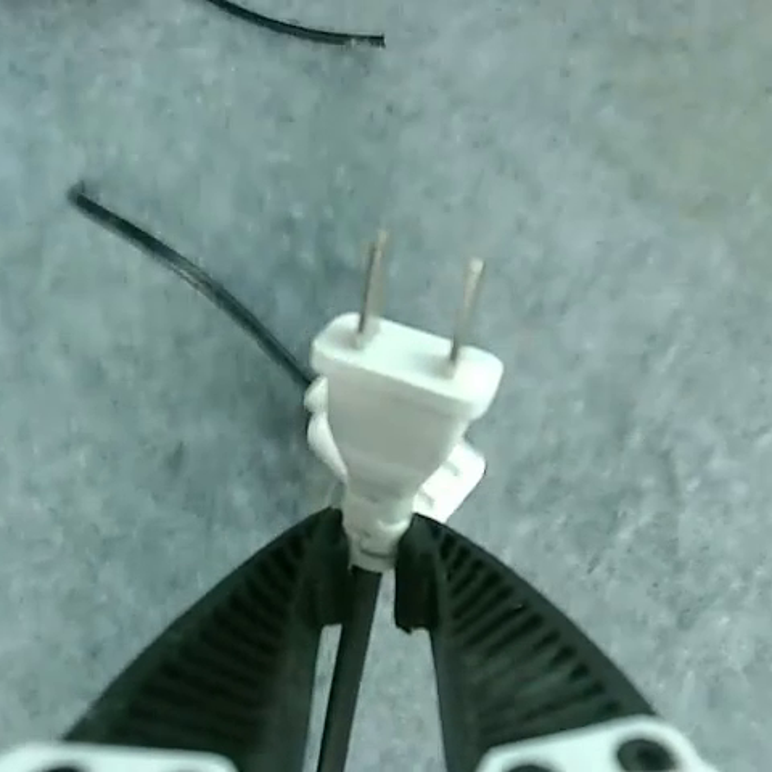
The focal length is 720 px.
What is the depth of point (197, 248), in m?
0.24
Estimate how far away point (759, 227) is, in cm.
27.1
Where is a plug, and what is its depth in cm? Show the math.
Position in the image: (406, 393)
Opposite edges: (312, 349), (461, 439)
Size in the image = sqrt((461 - 312)^2 + (439 - 349)^2) = 174 px
True size: about 2.6 cm
Distance = focal length * true size / size in the image = 720 * 2.6 / 174 = 10.8 cm
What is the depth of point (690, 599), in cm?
22.9
